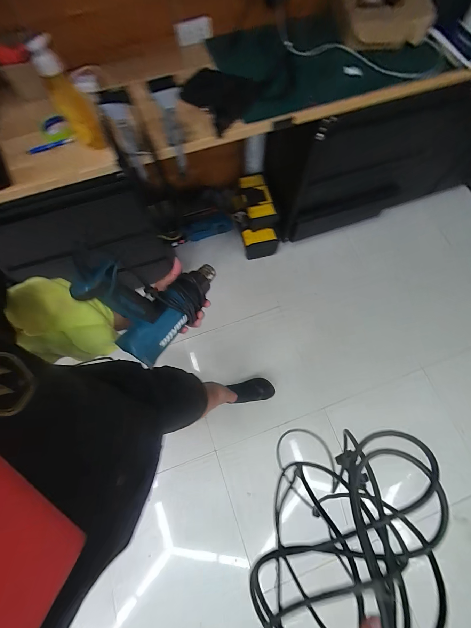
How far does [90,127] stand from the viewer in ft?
2.453

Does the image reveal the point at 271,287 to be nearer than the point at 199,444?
No

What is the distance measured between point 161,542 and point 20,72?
1.924 m

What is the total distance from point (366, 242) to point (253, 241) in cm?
70.4

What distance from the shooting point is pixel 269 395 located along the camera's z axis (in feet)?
4.195

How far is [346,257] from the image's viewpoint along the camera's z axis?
155.2 cm

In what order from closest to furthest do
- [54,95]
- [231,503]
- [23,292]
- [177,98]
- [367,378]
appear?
[23,292], [54,95], [177,98], [231,503], [367,378]

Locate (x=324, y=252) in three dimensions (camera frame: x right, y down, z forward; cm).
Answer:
(54.9, -37.8, 156.7)

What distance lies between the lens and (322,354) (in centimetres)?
144.9

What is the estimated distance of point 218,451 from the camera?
1313 millimetres

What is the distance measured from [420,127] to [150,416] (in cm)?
146.5

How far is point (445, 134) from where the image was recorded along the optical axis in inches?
45.62

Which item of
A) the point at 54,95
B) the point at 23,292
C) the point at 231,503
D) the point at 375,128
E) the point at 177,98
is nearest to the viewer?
the point at 23,292

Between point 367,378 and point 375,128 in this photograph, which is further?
point 367,378

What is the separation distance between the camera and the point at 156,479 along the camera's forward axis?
1.256m

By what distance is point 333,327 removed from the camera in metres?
1.495

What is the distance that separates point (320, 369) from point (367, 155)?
1.056 metres

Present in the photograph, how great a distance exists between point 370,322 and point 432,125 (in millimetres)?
937

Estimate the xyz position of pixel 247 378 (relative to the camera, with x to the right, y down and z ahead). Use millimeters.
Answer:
(66, 354, 1402)

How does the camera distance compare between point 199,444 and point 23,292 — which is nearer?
point 23,292

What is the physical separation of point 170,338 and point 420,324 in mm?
1498

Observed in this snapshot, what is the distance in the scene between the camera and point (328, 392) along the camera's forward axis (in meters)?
1.365

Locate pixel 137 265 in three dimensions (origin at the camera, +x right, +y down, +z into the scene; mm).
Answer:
(-460, -230, 1199)
